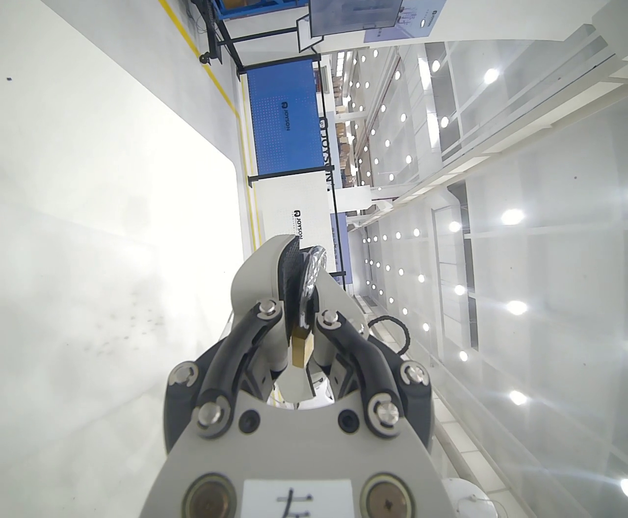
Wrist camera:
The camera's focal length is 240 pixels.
Operator: For this image, determine the depth of the point at (243, 182). Answer in metres. Just the number.
Robot: 2.86
Operator: depth of the point at (64, 374)
Answer in metres. Just the number.
Robot: 0.20
Operator: Compare the depth of the point at (526, 136) and the point at (149, 426); which is closer to the camera?
Robot: point at (149, 426)
Operator: Is the distance from the camera to the point at (532, 59) smaller than the distance from the camera to the point at (142, 281)? True or false?
Robot: False
Operator: Determine whether the point at (486, 327) is positioned at a distance of less than 3 m from the camera. True or false?
Robot: False
Operator: How far would I have to move to get from the point at (532, 59) to the point at (142, 281) in a straight line, in metres? Just the number.
Robot: 5.64
Operator: What distance is there between the point at (486, 327) and the point at (526, 136), in metres? Just the number.
Robot: 3.57
